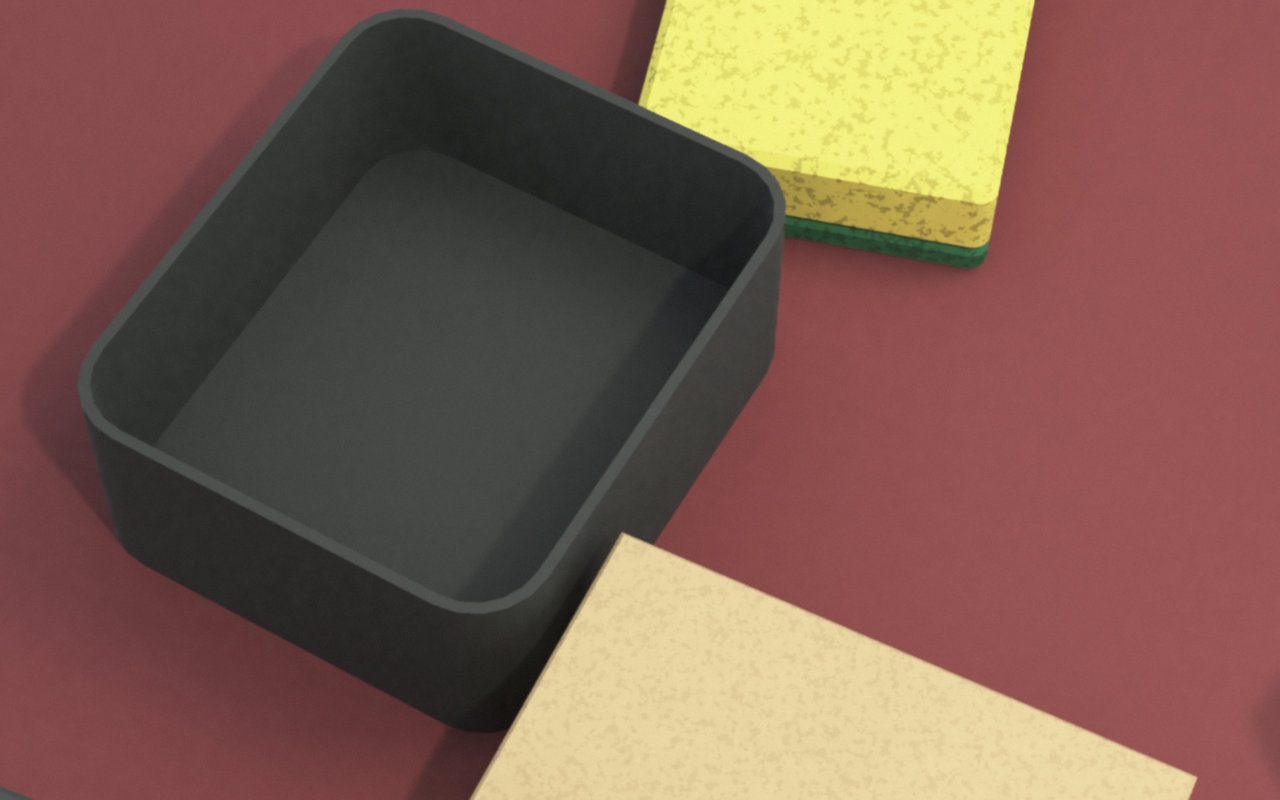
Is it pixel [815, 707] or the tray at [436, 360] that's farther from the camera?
tray at [436, 360]

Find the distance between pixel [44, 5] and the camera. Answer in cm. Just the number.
62.7

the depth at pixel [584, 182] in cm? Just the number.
58.5

